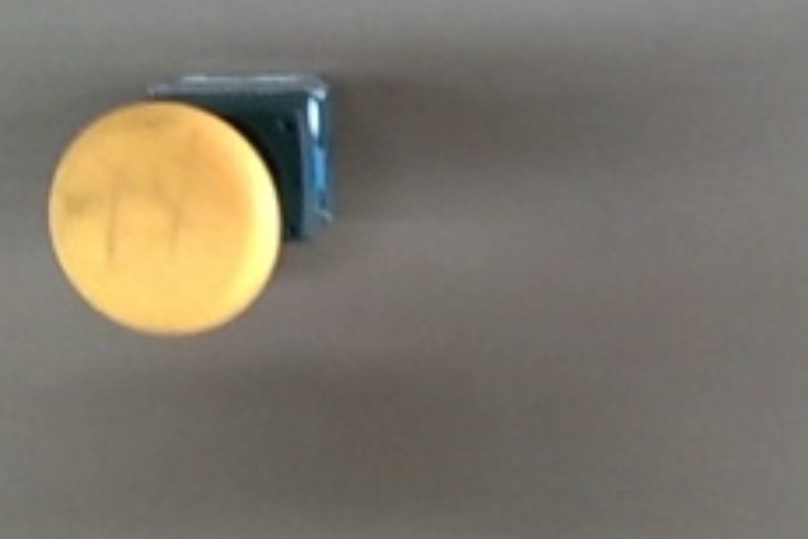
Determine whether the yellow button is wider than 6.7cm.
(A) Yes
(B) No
B
